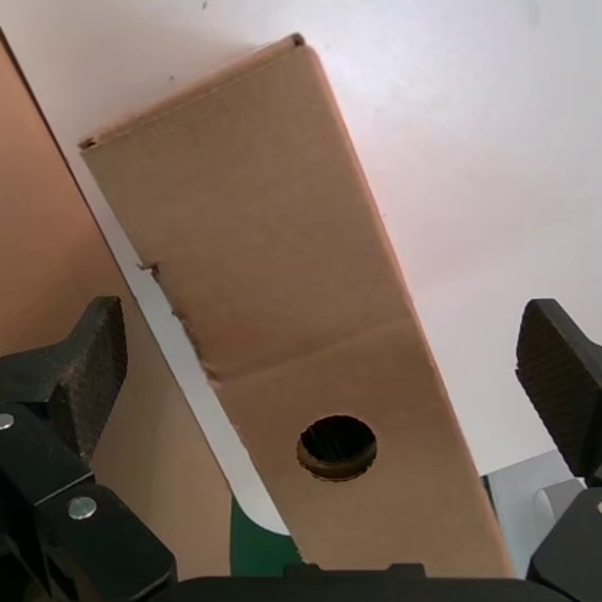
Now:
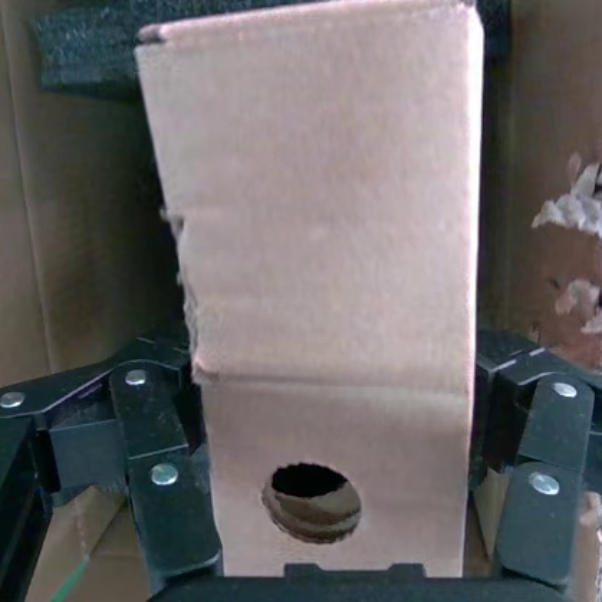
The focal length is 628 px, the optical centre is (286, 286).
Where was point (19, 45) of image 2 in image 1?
out of view
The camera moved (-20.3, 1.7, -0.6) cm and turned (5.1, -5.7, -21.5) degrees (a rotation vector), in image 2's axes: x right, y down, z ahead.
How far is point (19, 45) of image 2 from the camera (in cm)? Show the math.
Match in image 1: out of view, so can't triangulate
Depth ≈ 35.0 cm
